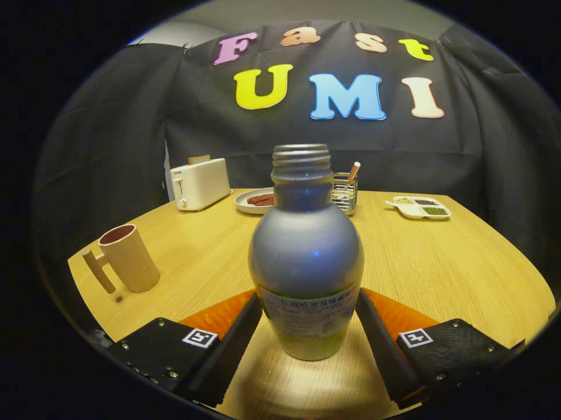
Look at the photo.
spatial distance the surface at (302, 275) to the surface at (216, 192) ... 66.4 cm
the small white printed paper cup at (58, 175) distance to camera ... not in view
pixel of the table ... (430, 262)
